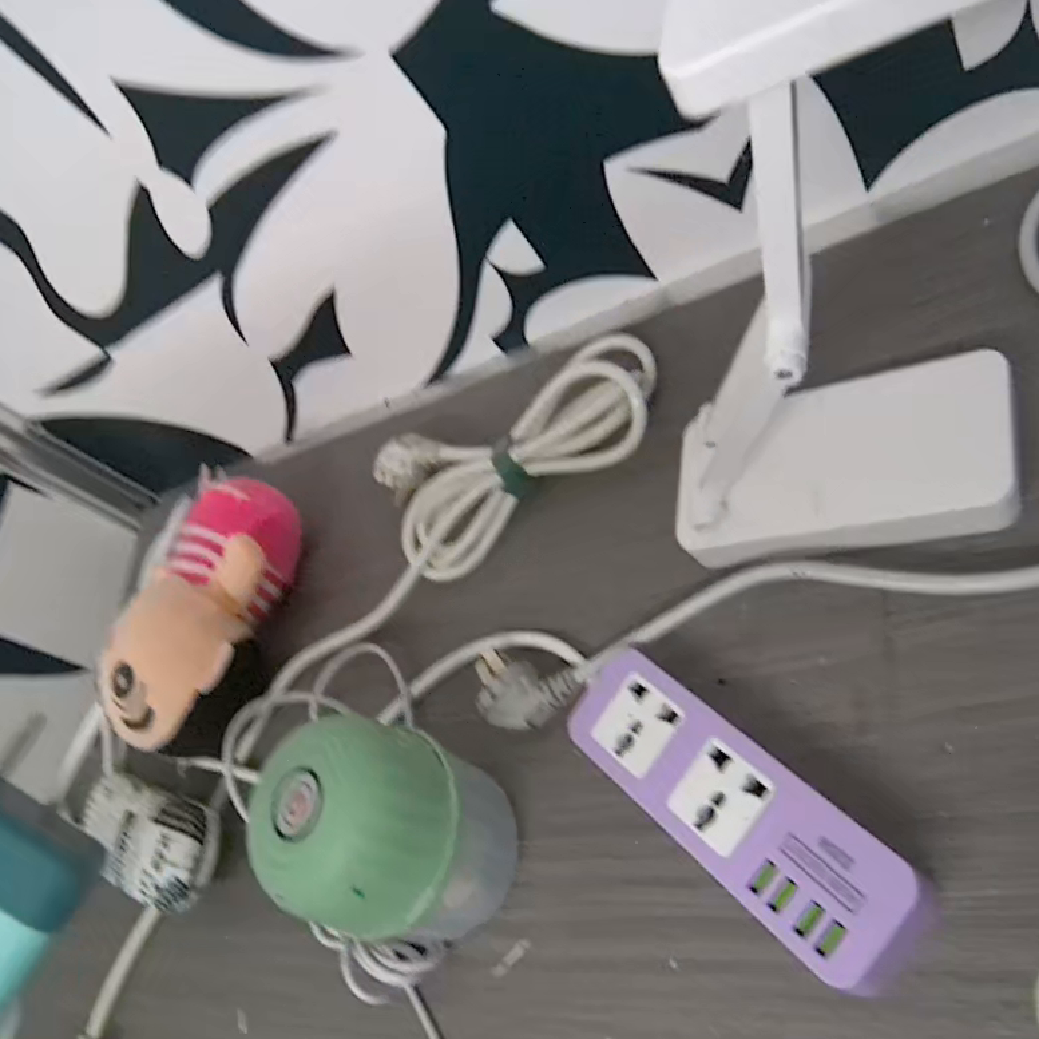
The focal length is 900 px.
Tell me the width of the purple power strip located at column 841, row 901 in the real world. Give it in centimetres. 4.8 cm
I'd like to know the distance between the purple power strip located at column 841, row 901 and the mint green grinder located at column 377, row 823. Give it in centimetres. 17.8 cm
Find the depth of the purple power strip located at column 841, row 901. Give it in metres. 0.318 m
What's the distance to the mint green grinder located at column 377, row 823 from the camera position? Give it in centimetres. 36.2 cm
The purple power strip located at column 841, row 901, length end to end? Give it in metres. 0.163 m
